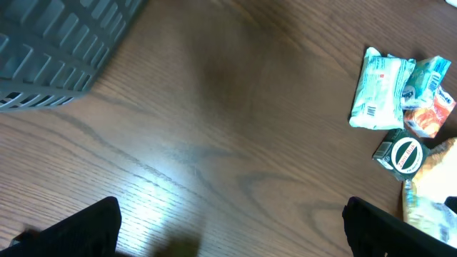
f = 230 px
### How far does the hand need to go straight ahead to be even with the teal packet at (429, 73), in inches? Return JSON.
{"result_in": 10.3}

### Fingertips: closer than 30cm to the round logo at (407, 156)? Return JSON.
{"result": false}

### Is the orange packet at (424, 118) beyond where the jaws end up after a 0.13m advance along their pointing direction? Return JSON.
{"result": true}

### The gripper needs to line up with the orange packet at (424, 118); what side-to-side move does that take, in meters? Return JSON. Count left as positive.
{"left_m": -0.299}

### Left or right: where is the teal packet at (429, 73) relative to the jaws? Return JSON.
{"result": "right"}

